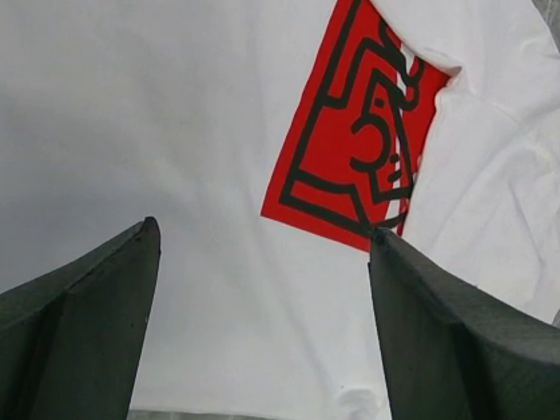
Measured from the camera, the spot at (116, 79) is 23.7 cm away.
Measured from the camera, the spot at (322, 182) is 32.7 cm away.
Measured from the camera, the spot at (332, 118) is 32.0 cm away.
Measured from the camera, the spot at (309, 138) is 31.3 cm away.
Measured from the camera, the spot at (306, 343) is 35.1 cm away.
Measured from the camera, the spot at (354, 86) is 32.6 cm away.
